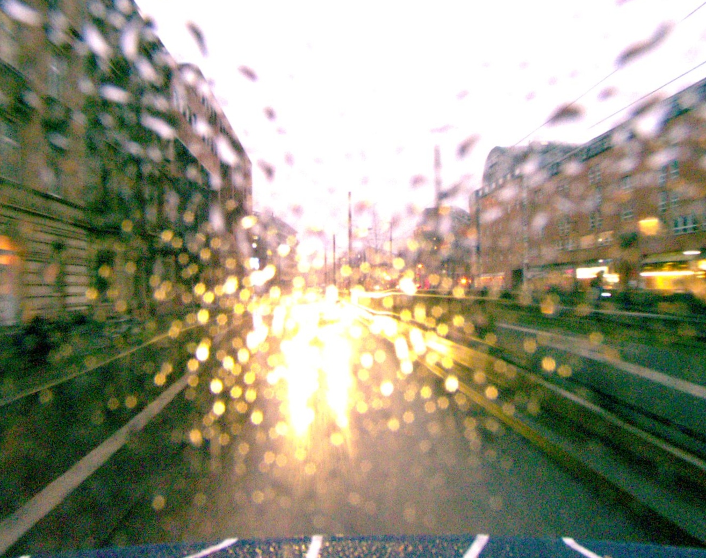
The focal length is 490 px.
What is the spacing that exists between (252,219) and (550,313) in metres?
56.6

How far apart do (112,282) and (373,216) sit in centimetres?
1386

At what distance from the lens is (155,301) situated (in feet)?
95.0

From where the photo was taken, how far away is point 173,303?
3284 centimetres

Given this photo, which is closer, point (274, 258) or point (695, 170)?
point (695, 170)

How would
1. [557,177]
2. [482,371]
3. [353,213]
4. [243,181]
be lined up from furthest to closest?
[557,177] → [243,181] → [353,213] → [482,371]

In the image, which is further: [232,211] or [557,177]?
[557,177]

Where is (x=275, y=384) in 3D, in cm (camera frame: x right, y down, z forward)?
(-140, 185, 846)

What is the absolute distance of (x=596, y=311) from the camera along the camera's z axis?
2206 centimetres

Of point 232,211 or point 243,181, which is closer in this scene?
point 232,211

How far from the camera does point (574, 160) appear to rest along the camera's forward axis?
68460mm

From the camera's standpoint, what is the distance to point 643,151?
53970mm

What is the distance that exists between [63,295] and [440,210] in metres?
16.2

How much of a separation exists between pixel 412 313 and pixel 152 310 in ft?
67.6

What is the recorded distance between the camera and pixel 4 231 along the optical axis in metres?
15.3

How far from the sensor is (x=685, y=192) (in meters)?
48.1

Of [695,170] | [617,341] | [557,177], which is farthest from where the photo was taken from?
[557,177]

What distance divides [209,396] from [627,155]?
201ft

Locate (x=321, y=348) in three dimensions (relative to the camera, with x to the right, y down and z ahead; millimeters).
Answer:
(-1223, 2508, 17409)

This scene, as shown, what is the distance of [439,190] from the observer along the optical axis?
11.3 metres

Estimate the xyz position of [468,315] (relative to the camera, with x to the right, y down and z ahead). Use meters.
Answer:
(1.96, 0.64, 8.65)

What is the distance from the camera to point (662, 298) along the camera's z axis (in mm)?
20798

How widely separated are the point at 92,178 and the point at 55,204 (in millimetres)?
3564
